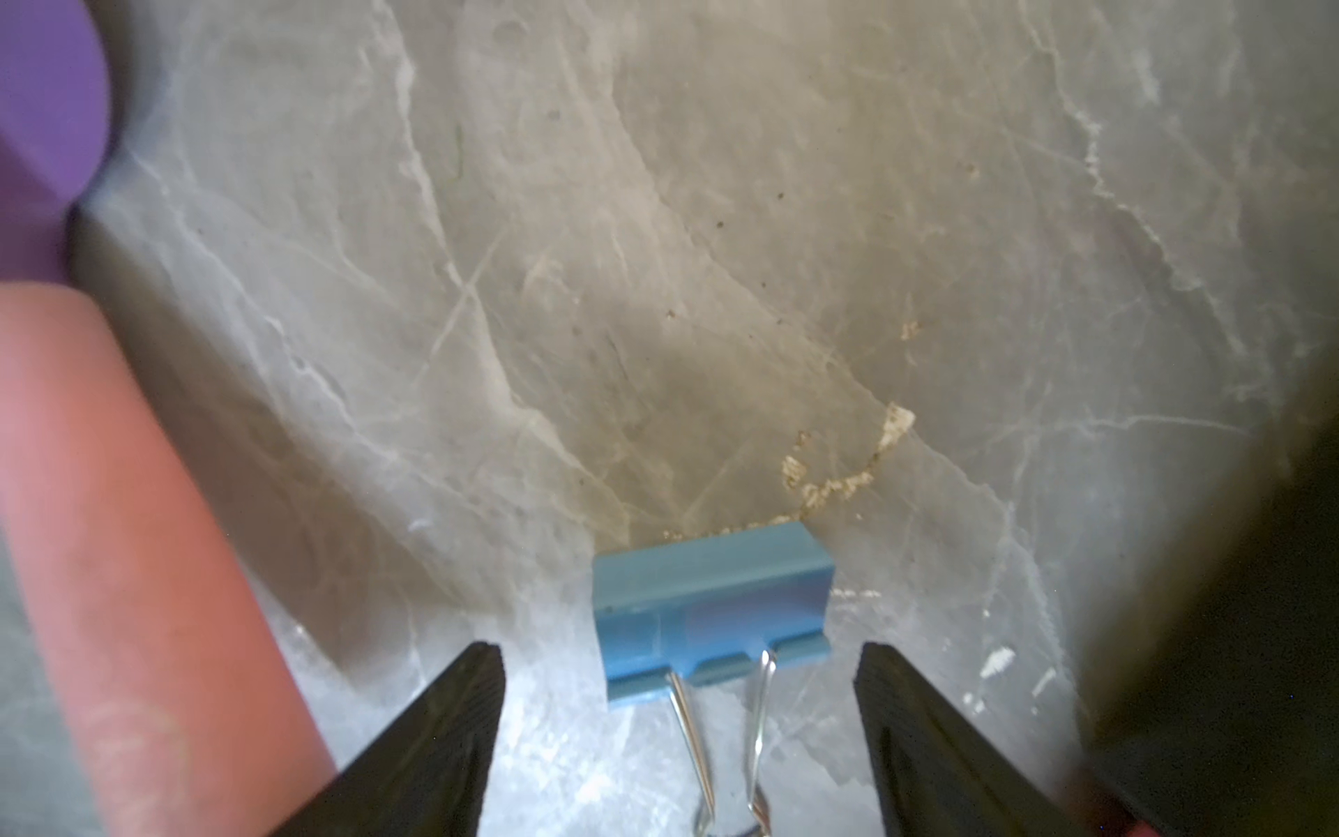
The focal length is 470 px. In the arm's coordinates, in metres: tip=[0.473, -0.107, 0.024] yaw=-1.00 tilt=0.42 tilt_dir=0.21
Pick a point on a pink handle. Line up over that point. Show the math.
Pink handle: pixel (202, 751)
Spot straight below the gripper: (670, 661)
Offset right in the image ≈ -0.074 m
Offset up in the image ≈ 0.003 m
Image right, in the arm's axes = (cos(yaw), sin(yaw)) = (cos(-1.00), sin(-1.00)) = (0.540, -0.841)
Image up, in the arm's axes = (-sin(yaw), cos(yaw)) = (0.841, 0.540)
Move = offset right × image right + offset up × image up = -0.074 × (0.540, -0.841) + 0.003 × (0.841, 0.540) = (-0.037, 0.064) m
Goal = tip + move = (0.473, -0.107) + (-0.037, 0.064) = (0.436, -0.043) m
Length of the move = √((-0.037)² + 0.064²) = 0.074 m
Lined up already (within 0.02 m)? 0.074 ≥ 0.02, so no
